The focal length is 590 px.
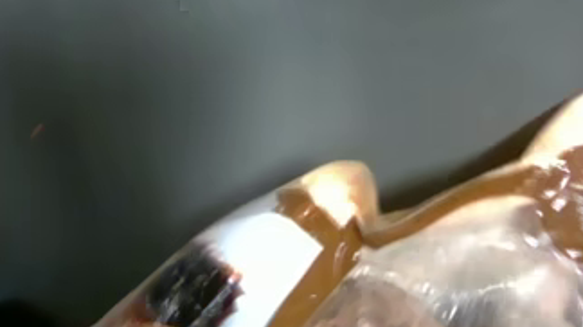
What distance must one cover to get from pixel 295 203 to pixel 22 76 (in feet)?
0.149

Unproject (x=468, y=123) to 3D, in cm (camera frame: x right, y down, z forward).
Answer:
(3.3, -0.8, 10.9)

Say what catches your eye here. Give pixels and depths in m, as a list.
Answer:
- plastic-wrapped snack packet (484, 322): 0.100 m

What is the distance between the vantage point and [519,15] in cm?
10.5

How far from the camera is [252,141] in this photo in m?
0.098

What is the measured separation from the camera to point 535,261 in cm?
10.3

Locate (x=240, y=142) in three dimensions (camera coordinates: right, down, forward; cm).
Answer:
(-0.8, -0.4, 9.7)

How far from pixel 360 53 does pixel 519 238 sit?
4.3 cm

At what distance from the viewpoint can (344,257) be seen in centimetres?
9.6

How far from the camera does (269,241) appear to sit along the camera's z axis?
0.089 m

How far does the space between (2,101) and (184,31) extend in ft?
0.094

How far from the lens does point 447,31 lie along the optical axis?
102 mm

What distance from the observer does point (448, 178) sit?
0.111 metres

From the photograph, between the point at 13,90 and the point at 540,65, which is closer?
the point at 13,90

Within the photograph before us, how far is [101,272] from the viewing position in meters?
0.097

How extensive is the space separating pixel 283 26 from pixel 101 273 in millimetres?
50

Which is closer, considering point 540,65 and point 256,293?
point 256,293
